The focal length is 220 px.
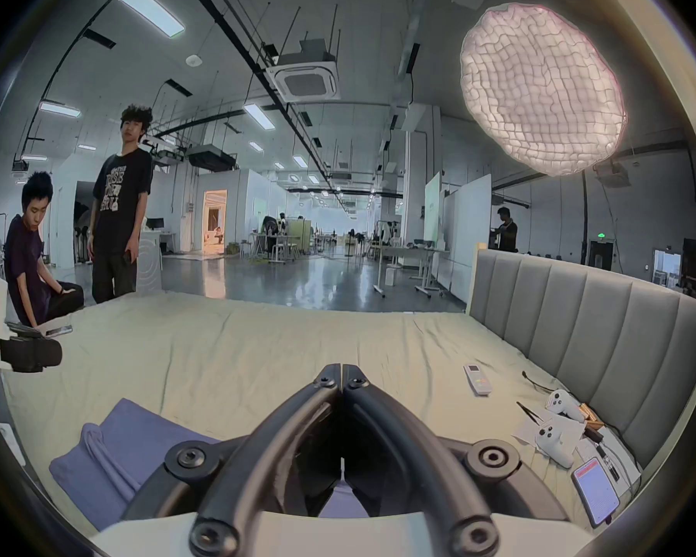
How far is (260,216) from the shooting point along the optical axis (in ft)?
23.232

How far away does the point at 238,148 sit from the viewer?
6124mm

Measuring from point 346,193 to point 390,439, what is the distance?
7422 mm

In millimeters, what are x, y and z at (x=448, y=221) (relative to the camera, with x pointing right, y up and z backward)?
(1839, 1024, -3674)

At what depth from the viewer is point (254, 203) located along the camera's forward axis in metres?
6.695

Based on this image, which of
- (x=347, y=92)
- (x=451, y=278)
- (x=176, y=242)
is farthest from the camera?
(x=176, y=242)

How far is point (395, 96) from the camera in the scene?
4289 millimetres

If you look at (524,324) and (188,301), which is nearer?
(524,324)

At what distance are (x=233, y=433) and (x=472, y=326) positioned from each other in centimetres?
97.5

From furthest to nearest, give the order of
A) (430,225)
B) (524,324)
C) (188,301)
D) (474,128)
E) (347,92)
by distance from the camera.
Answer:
1. (474,128)
2. (347,92)
3. (430,225)
4. (188,301)
5. (524,324)

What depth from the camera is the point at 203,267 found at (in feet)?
14.703

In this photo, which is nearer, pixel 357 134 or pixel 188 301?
pixel 188 301

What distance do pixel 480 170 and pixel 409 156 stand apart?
3.147 metres

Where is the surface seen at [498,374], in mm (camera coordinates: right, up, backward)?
(453, -290, -521)

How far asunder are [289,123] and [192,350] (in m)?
5.551

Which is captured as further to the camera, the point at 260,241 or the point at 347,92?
the point at 260,241

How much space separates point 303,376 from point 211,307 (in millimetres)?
671

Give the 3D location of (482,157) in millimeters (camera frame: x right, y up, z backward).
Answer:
(4683, 4140, -5909)

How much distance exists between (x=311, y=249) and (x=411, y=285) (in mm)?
3903

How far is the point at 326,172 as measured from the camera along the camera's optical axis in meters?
7.322

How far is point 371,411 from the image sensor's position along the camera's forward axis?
7.1 cm

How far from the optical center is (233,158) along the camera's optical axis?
241.70 inches

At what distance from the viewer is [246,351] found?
0.605 meters
